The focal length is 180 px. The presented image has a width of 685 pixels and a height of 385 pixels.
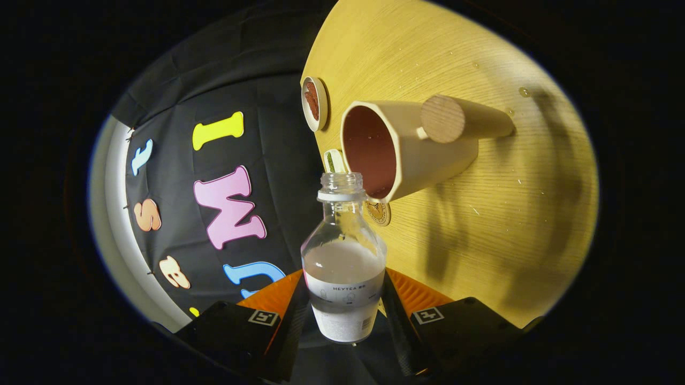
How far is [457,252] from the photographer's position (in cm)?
21.7

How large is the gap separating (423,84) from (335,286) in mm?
260

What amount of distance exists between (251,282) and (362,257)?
78.7 cm

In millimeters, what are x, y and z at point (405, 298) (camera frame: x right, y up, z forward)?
(37, -72, 91)

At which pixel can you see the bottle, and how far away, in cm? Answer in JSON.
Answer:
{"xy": [343, 267], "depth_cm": 9.9}

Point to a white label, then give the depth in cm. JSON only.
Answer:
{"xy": [345, 294], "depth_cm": 9.7}

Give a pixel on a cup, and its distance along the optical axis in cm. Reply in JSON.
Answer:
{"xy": [421, 157], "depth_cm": 11.2}

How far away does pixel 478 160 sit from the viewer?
0.150 m

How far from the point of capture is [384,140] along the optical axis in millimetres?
183

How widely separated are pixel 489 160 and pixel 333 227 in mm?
175

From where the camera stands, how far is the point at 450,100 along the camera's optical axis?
0.055 meters

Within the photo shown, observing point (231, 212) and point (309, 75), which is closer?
point (309, 75)

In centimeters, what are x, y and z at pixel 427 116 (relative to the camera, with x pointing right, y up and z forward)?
(4.0, 4.7, 7.1)

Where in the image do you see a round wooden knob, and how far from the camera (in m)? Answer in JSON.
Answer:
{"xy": [442, 118], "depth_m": 0.064}

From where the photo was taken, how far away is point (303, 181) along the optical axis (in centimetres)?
71.3

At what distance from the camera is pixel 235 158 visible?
63.0cm

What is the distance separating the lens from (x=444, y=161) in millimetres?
127

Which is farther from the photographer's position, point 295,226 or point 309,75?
point 295,226

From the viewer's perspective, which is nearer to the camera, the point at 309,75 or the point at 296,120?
the point at 309,75

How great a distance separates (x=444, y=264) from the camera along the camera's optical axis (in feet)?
0.805

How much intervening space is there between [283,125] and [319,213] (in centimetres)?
48.5

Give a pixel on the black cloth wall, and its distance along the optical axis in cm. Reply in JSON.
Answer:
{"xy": [267, 107], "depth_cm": 67.1}
